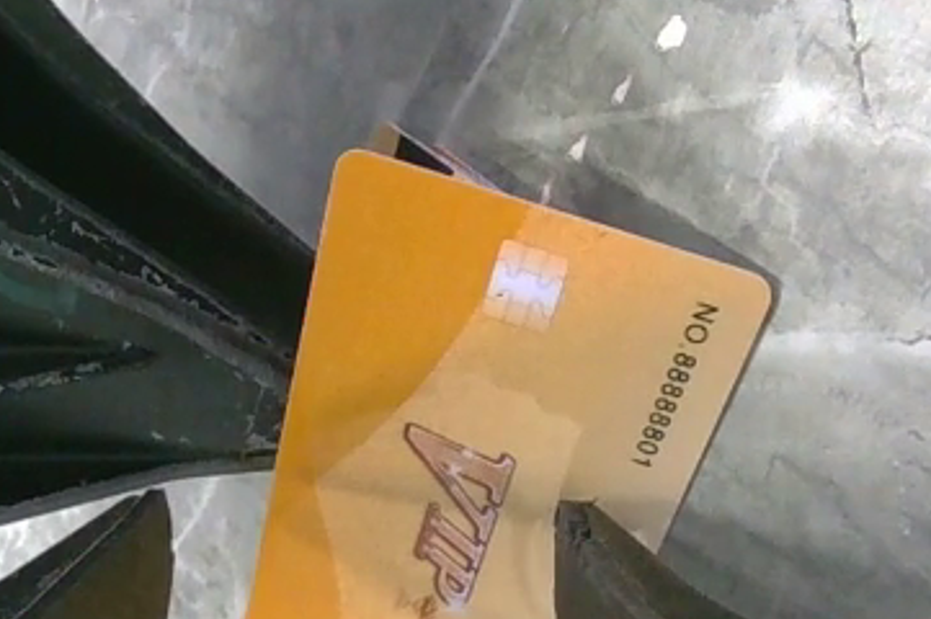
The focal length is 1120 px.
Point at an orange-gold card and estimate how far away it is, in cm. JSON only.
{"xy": [527, 344], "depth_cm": 14.2}
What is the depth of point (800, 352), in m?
0.129
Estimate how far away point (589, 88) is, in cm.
14.7
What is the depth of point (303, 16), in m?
0.194
